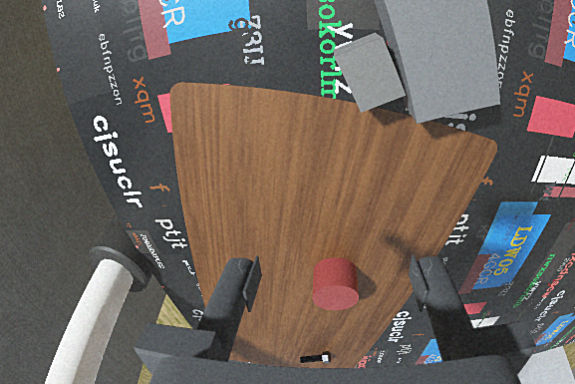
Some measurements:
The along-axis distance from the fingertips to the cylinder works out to 12 centimeters.
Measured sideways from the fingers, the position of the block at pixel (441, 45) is 6 centimeters right.
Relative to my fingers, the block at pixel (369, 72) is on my right.
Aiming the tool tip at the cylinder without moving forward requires 0 centimeters right and 12 centimeters down.
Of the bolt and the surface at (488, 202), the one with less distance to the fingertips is the surface at (488, 202).
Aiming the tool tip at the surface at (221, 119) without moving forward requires 8 centimeters left and 4 centimeters up.
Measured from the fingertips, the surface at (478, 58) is 14 centimeters away.
